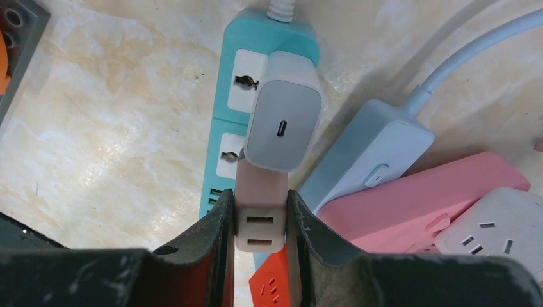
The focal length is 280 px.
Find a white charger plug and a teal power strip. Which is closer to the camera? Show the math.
White charger plug: pixel (285, 115), depth ≈ 11.0 cm
Teal power strip: pixel (257, 34), depth ≈ 13.3 cm
Compare the depths: 11.0 < 13.3
Answer: white charger plug
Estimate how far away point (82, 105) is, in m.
0.193
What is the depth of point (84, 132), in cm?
20.5
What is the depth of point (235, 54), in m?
0.138
